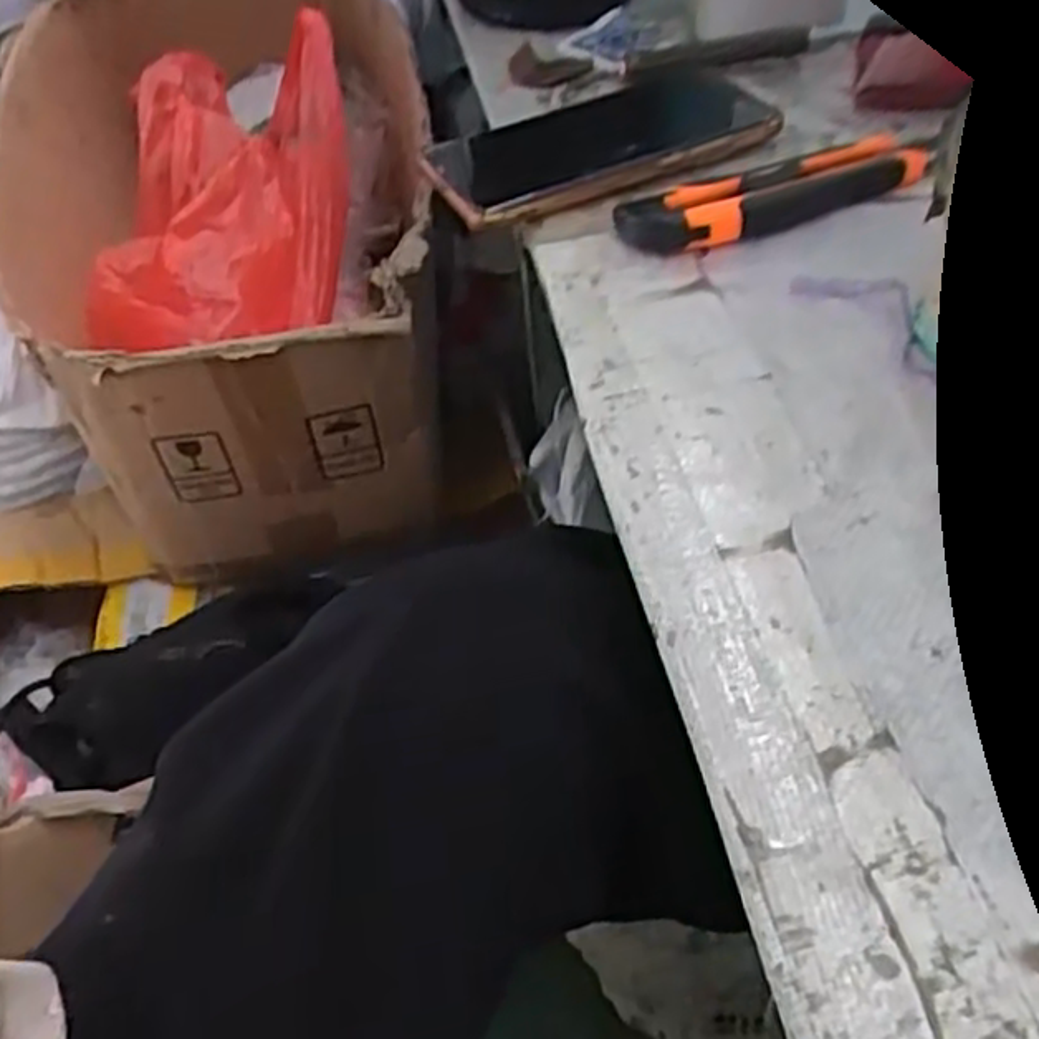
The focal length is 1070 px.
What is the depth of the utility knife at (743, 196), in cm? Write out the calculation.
Opposite edges: (617, 236), (935, 152)
Actual size parallel to the image plane ≈ 14.1 cm
Size in the image = √((935 - 617)² + (236 - 152)²) = 329 px
Depth = focal length × actual size / size in the image = 1070 × 14.1 / 329 = 45.9 cm
